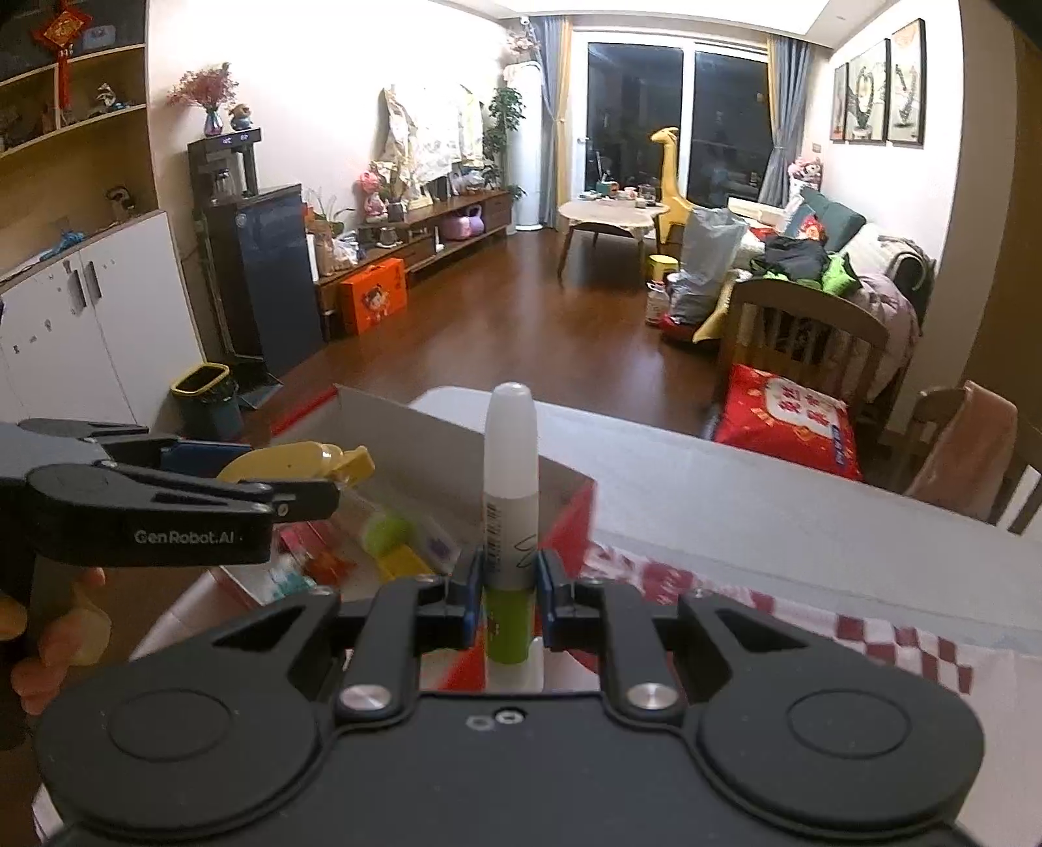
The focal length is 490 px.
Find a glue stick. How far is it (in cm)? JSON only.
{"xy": [512, 442], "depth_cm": 13.1}
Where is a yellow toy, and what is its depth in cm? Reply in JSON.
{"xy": [671, 189], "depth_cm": 379.0}
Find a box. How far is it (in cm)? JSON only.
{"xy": [374, 292], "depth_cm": 251.3}
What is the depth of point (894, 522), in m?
0.42
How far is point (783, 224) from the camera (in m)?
3.07
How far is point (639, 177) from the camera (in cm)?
406.0
